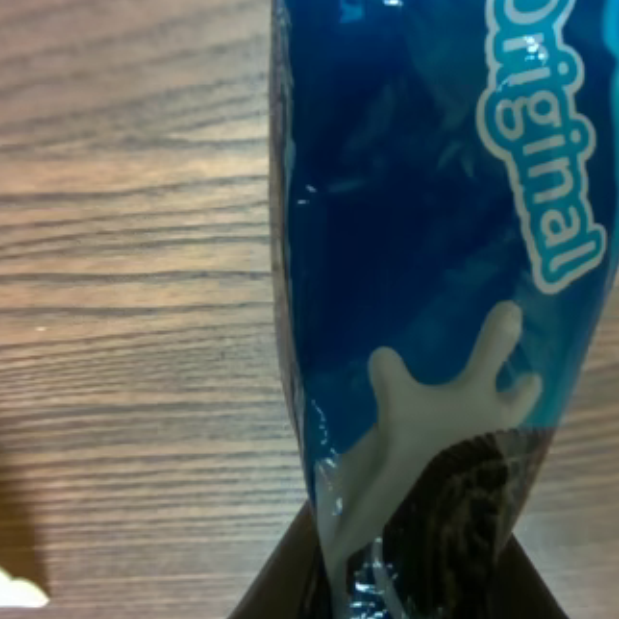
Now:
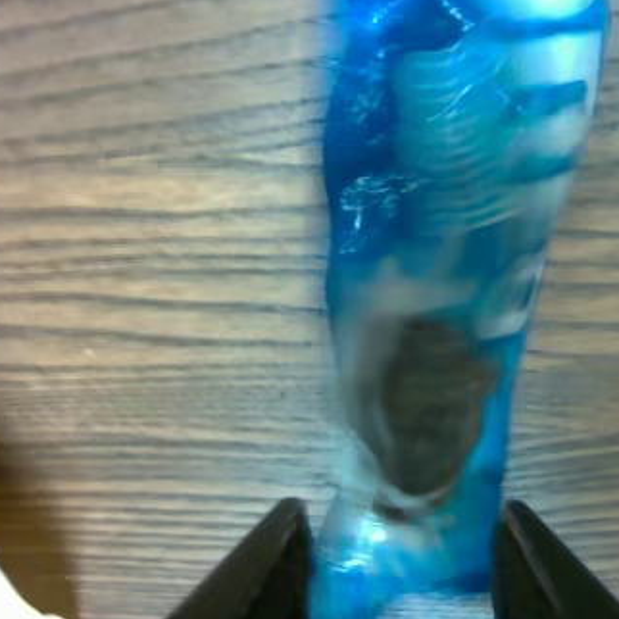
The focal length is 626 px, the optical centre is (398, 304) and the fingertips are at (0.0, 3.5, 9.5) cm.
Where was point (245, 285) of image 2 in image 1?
[179, 254]
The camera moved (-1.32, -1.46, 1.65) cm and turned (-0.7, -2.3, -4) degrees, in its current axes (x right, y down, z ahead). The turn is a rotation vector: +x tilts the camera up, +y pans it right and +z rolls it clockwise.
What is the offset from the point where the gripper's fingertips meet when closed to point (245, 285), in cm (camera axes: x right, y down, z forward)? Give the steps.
Match in image 1: (179, 254)
Lens distortion: small
With the camera's turn undone = (179, 254) rotated by (0.7, 2.3, 4) degrees = (211, 233)
Shift in y = 233 − 285 = -52 px
Pixels from centre = 233 − 304 = -71 px
Depth = (focal length × move down − pixels from centre × move ahead) ÷ shift = (626 × (-1.46) − (-71) × 1.65) ÷ (-52) = (-913.96 − (-117.15)) ÷ (-52) = -796.81 ÷ (-52) = 15.3 cm
Right of the camera = (x − centre x) × depth ÷ focal length = (245 − 398) × 15.3 ÷ 626 = -3.7 cm
Down from the camera = (y − centre y) × depth ÷ focal length = (285 − 304) × 15.3 ÷ 626 = -0.5 cm
From the fingertips = (right, down, depth) − fingertips = (-3.7, -0.5, 15.3) − (0.0, 3.5, 9.5) = (-3.7, -4.0, 5.8) cm
Between the fingers? no
